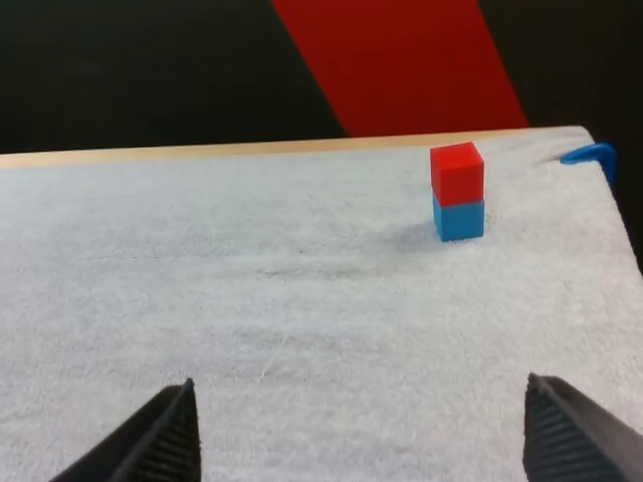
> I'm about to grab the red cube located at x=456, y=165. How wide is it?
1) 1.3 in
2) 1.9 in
2
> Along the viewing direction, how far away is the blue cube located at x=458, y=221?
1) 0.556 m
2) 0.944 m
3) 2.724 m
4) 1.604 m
1
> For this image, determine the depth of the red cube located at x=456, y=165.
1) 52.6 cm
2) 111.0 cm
1
